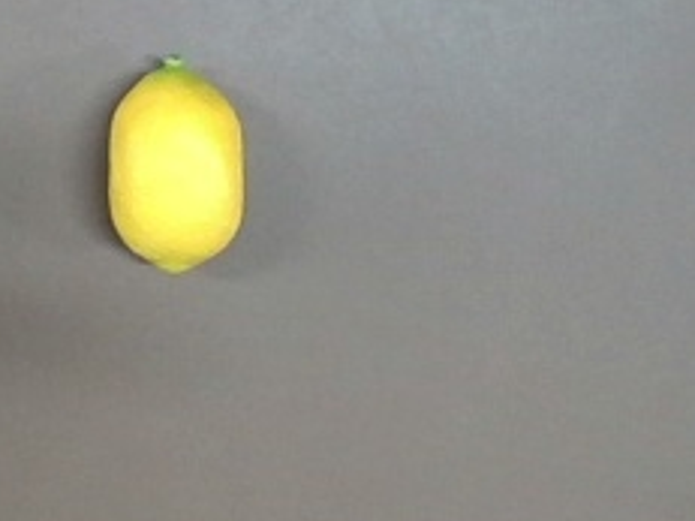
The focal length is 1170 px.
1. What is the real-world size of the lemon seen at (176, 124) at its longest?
approx. 93 millimeters
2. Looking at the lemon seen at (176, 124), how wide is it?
approx. 56 millimeters
